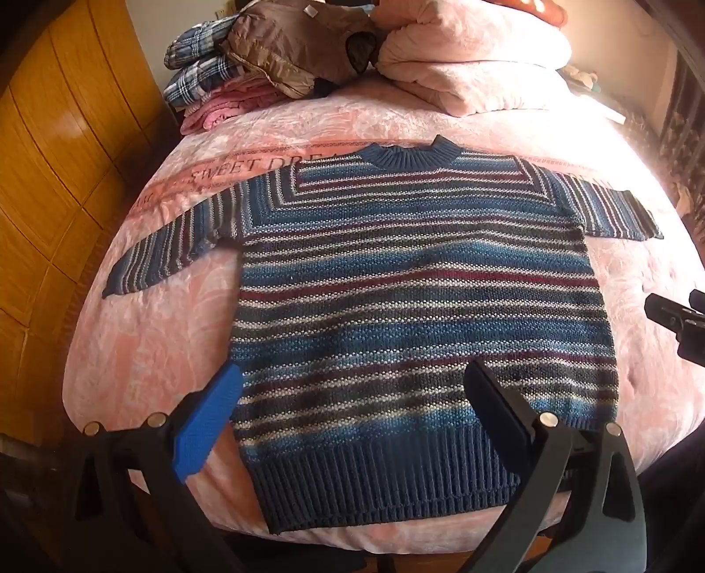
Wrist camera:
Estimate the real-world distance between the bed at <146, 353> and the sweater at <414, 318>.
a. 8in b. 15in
b. 15in

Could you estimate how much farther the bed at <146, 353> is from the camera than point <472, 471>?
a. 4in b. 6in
a. 4in

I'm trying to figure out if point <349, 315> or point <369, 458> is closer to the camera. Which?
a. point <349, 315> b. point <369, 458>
b. point <369, 458>

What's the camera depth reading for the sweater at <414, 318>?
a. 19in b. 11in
b. 11in

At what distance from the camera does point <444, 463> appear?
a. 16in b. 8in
b. 8in

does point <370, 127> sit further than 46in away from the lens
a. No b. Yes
a. No

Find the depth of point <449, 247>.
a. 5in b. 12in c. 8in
b. 12in

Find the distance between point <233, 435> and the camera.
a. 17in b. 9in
b. 9in

